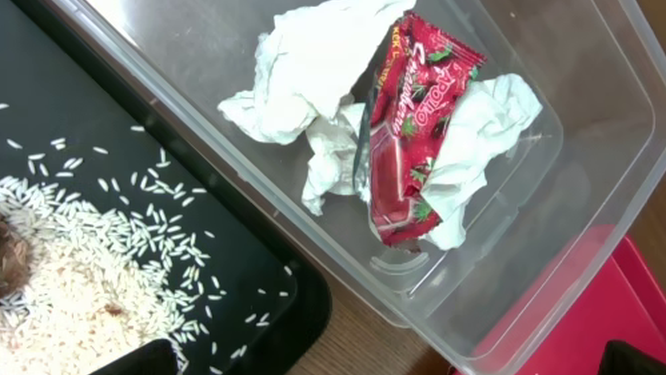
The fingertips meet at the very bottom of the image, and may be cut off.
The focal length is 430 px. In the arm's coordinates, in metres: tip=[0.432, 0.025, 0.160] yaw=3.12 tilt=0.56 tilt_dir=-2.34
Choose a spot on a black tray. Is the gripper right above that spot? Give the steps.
Black tray: at (80, 110)
Spot straight below the gripper: (274, 252)
Offset right in the picture: about -0.093 m
Offset up in the picture: about 0.075 m
Picture right, in the arm's axes = (cos(yaw), sin(yaw)) = (cos(3.12), sin(3.12)) = (-1.000, 0.022)
Picture up, in the arm's axes = (-sin(yaw), cos(yaw)) = (-0.022, -1.000)
Move = offset right * picture right + offset up * picture up = -0.093 * (-1.000, 0.022) + 0.075 * (-0.022, -1.000) = (0.091, -0.077) m
Target = tip + move = (0.432, 0.025) + (0.091, -0.077) = (0.523, -0.052) m
Distance to move = sqrt(0.091^2 + (-0.077)^2) = 0.119 m
Lined up (within 0.02 m)? 0.119 >= 0.02, so no
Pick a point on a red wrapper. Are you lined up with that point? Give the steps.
Red wrapper: at (431, 66)
Spot straight below the gripper: (274, 252)
Offset right in the picture: about 0.081 m
Offset up in the picture: about 0.106 m
Picture right, in the arm's axes = (cos(yaw), sin(yaw)) = (cos(3.12), sin(3.12)) = (-1.000, 0.022)
Picture up, in the arm's axes = (-sin(yaw), cos(yaw)) = (-0.022, -1.000)
Move = offset right * picture right + offset up * picture up = 0.081 * (-1.000, 0.022) + 0.106 * (-0.022, -1.000) = (-0.083, -0.104) m
Target = tip + move = (0.432, 0.025) + (-0.083, -0.104) = (0.349, -0.079) m
Distance to move = sqrt((-0.083)^2 + (-0.104)^2) = 0.133 m
Lined up (within 0.02 m)? 0.133 >= 0.02, so no
